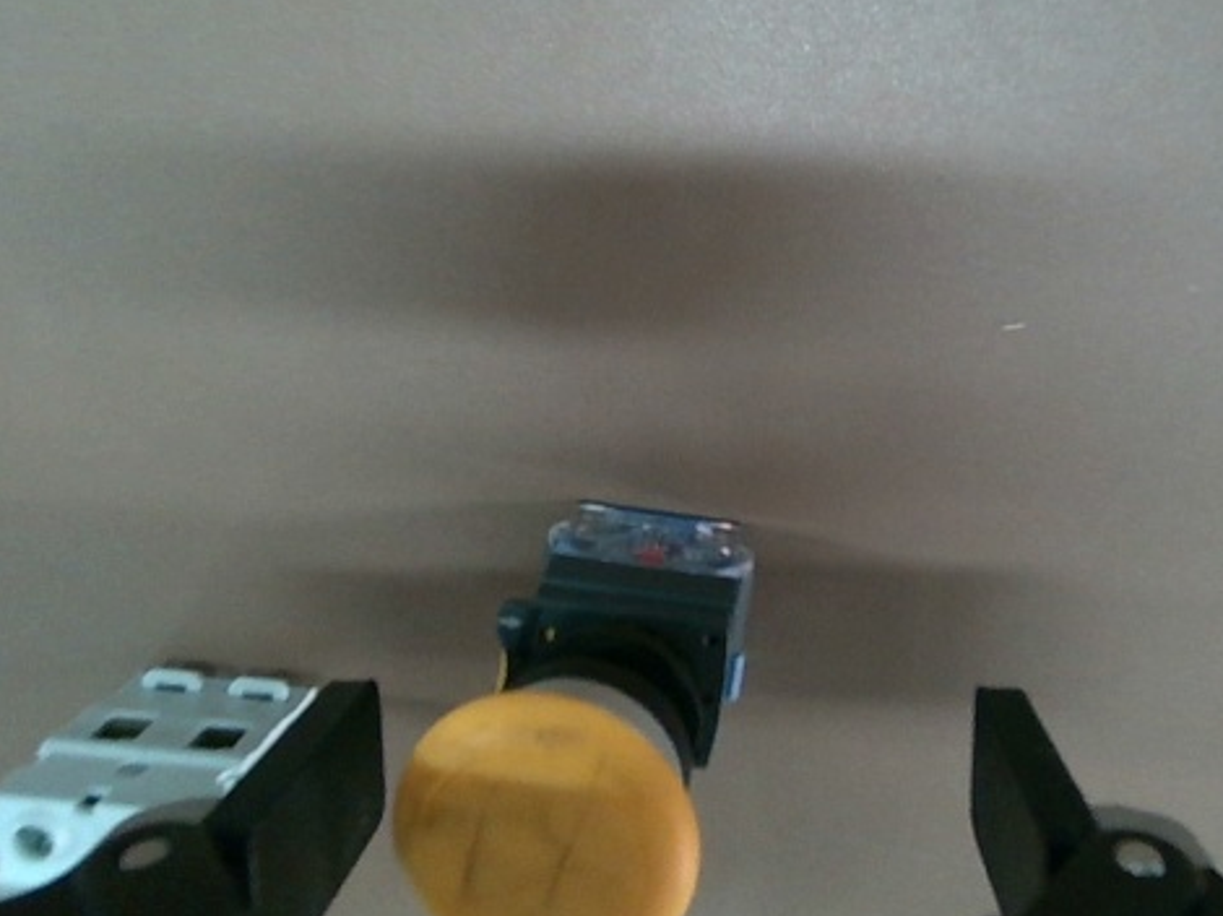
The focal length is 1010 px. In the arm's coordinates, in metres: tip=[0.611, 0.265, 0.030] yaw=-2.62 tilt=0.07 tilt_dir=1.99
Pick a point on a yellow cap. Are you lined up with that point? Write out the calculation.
Yellow cap: at (550, 831)
Spot straight below the gripper: (687, 714)
Offset right in the image: about -0.014 m
Offset up in the image: about 0.010 m (measured parallel to the ground, though from here the point appears below the landing spot)
Image right, in the arm's axes = (cos(yaw), sin(yaw)) = (cos(-2.62), sin(-2.62)) = (-0.867, -0.498)
Image up, in the arm's axes = (-sin(yaw), cos(yaw)) = (0.498, -0.867)
Move = offset right * image right + offset up * image up = -0.014 * (-0.867, -0.498) + 0.010 * (0.498, -0.867) = (0.017, -0.002) m
New position = tip + move = (0.611, 0.265) + (0.017, -0.002) = (0.628, 0.263) m
Length of the move = sqrt(0.017^2 + (-0.002)^2) = 0.017 m
Lined up (within 0.02 m)? 0.017 < 0.02, so yes
